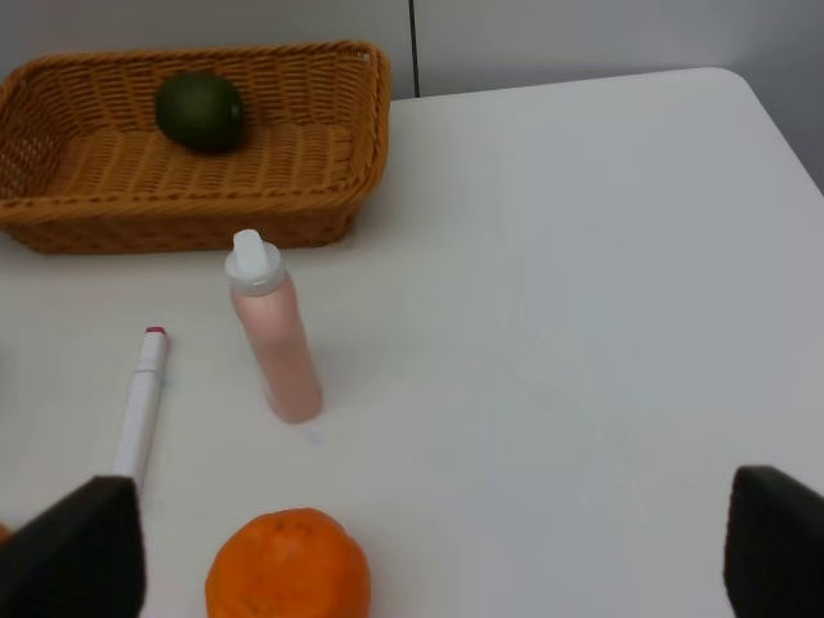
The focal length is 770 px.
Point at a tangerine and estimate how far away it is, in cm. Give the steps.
Position in the image: (287, 564)
Edges: (213, 563), (367, 563)
Span in the image = 367 - 213 = 154 px
Real span: about 6.9 cm
Depth = focal length * real span / span in the image = 770 * 6.9 / 154 = 34.5 cm
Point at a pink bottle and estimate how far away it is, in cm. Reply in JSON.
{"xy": [272, 337], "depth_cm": 37.8}
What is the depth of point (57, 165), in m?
0.63
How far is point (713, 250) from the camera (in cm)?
52.4
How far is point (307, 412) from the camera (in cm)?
44.4
